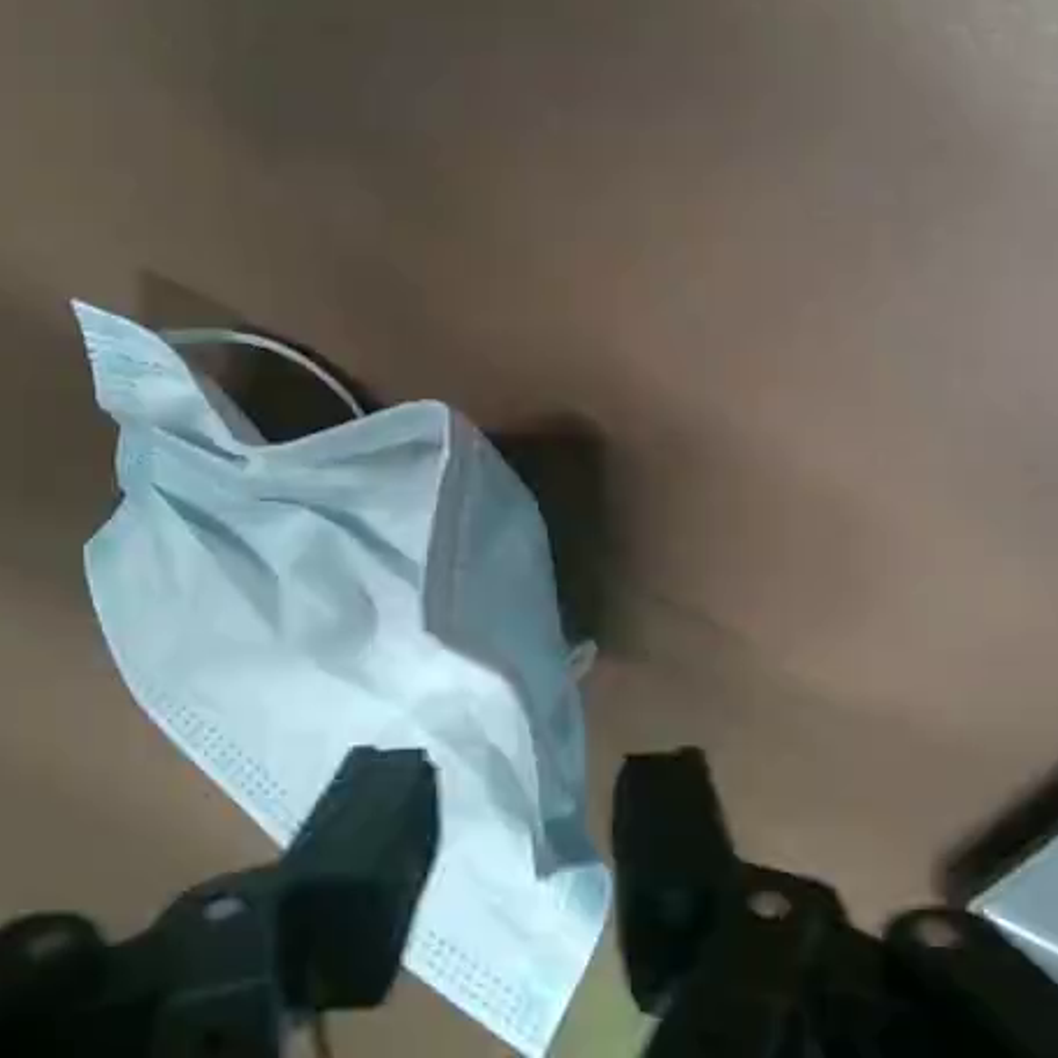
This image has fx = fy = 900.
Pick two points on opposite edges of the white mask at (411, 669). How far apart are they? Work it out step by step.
Actual span ≈ 13.9 cm
Endpoints: (91, 362), (588, 839)
Apparent span = √((588 − 91)² + (839 − 362)²) = 689 px
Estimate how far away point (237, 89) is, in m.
0.17
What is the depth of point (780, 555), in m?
0.19
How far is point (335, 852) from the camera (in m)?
0.11
